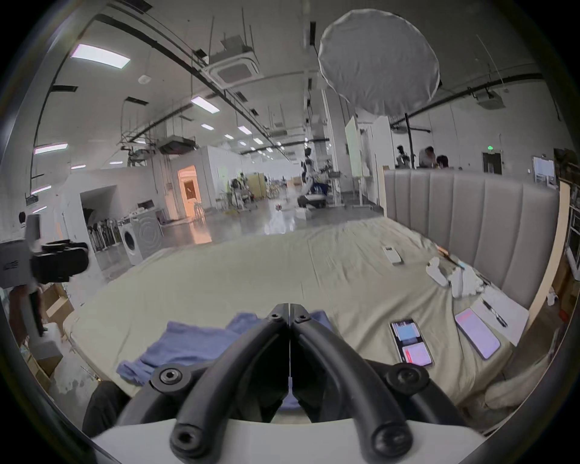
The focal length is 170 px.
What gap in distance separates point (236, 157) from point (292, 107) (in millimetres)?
3456

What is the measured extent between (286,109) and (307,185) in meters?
4.996

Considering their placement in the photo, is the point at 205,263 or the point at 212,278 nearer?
the point at 212,278

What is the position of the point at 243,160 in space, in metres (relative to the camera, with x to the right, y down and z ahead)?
(-2.070, -3.151, 6.955)

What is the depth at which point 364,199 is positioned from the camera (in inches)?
172.14

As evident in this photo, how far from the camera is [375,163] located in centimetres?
313.7

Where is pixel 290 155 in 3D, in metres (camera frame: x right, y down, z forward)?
(0.028, -3.263, 6.864)

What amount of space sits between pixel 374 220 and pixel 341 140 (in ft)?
17.326

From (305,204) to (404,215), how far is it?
329.8 cm

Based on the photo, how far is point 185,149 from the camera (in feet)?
19.610

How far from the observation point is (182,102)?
4361 millimetres

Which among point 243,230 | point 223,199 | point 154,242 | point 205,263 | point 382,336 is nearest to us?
point 382,336

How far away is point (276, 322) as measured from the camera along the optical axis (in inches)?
3.41

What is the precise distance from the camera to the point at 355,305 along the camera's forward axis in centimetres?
44.3

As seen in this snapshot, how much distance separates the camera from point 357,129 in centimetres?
336.4

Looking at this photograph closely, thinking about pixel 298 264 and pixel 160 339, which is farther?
pixel 298 264

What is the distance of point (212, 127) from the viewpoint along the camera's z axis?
6.271 m

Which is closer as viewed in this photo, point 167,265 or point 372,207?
point 167,265

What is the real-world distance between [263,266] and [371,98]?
1343mm

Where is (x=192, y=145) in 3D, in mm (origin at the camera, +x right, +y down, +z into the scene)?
(-4268, -3785, 6088)

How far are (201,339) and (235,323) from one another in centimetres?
11.5

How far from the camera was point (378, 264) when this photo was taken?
61.4 centimetres

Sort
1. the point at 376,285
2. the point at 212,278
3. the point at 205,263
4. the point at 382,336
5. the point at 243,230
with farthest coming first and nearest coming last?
the point at 243,230
the point at 205,263
the point at 212,278
the point at 376,285
the point at 382,336
